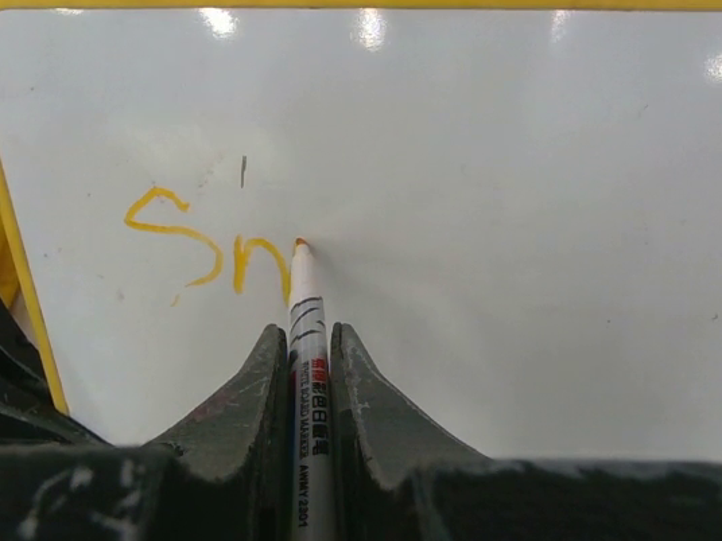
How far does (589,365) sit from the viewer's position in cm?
20.0

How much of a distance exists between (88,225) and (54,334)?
0.060 meters

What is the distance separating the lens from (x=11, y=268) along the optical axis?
1.344 feet

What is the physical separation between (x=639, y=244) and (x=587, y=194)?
0.073 ft

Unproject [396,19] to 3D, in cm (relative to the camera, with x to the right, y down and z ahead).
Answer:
(1.0, -7.0, 16.2)

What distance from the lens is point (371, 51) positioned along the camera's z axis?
0.167m

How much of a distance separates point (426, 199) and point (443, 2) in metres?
0.058

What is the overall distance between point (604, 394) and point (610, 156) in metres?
0.084

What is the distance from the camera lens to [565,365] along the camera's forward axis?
201 millimetres

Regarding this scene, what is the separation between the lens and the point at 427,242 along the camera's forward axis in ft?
0.628

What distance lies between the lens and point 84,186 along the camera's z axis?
0.207 metres

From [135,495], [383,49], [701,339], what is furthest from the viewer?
[701,339]

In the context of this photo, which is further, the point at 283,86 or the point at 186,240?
the point at 186,240

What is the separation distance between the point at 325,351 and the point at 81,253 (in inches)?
5.52

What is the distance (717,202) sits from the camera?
0.552ft

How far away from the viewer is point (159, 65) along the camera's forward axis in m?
0.180

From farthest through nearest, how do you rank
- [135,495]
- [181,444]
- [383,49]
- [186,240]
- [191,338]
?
1. [191,338]
2. [186,240]
3. [383,49]
4. [181,444]
5. [135,495]

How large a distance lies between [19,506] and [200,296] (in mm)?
192

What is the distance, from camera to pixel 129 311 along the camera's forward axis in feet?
0.753

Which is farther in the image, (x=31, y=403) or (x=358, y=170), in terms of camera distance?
(x=31, y=403)

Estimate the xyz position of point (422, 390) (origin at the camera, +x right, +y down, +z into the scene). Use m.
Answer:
(0.022, 0.045, 0.218)

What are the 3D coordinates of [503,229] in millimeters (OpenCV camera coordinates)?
(44, -13, 184)

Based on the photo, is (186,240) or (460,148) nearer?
(460,148)
